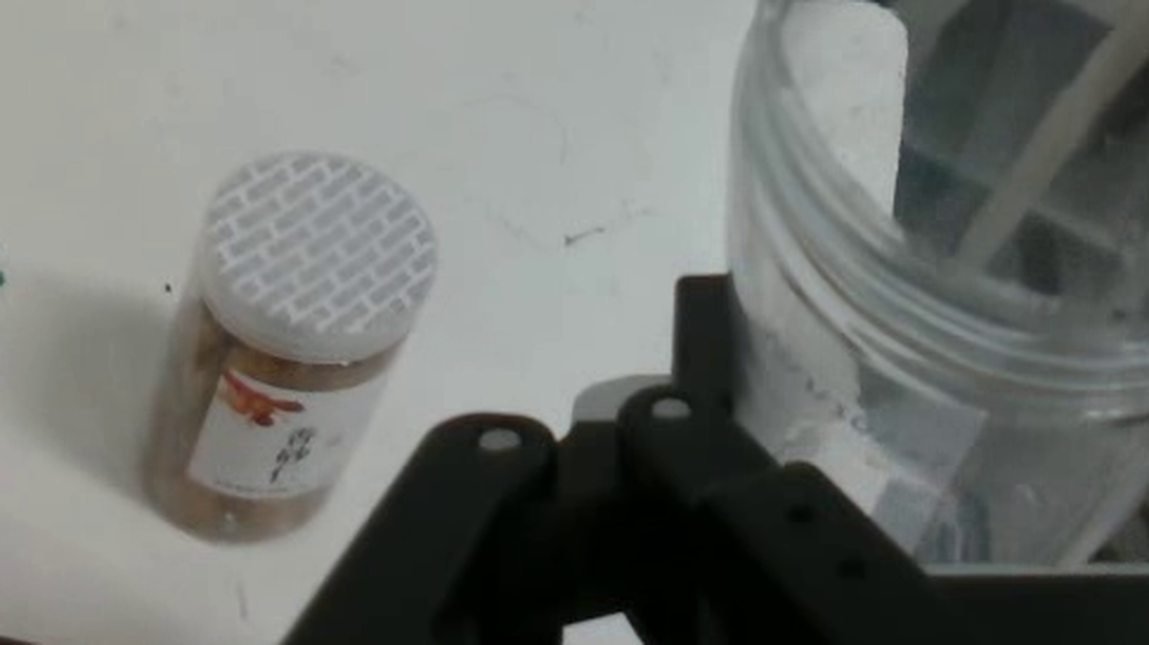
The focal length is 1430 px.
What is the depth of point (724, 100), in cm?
70.5
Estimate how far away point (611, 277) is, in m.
0.59
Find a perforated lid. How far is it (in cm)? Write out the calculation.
Location: (317, 253)
Opposite edges: (203, 230), (428, 286)
Apparent size = √((428 − 203)² + (286 − 230)²) = 232 px
Real size ≈ 6.1 cm
Distance = focal length × real size ÷ apparent size = 1430 × 6.1 ÷ 232 = 37.6 cm
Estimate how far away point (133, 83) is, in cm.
55.8
